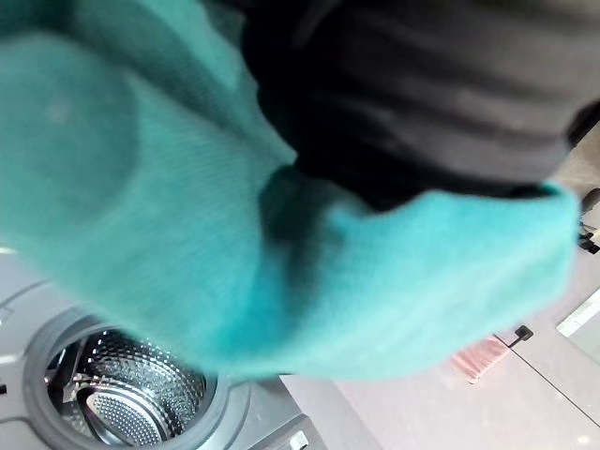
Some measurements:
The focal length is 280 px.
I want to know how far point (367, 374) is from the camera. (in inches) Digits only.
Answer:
3.2
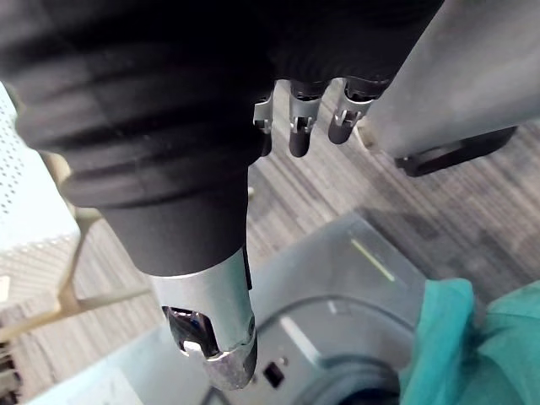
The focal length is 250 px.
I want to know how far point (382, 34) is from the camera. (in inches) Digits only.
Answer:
2.8
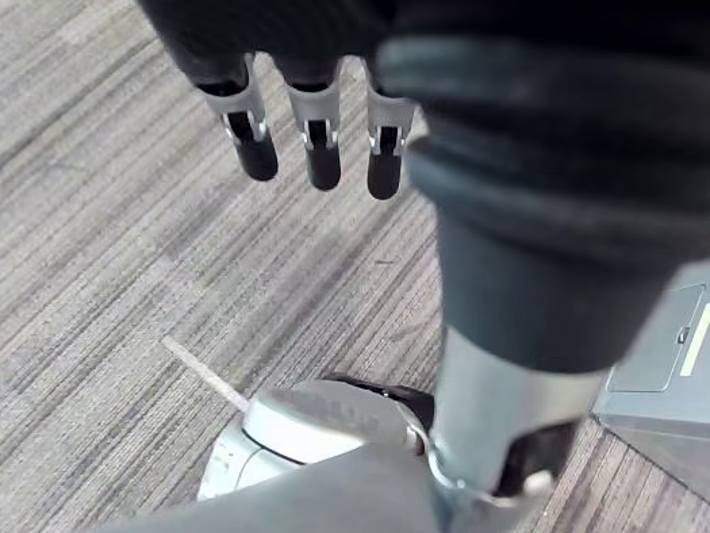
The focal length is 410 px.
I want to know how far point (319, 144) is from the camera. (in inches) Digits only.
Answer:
6.6
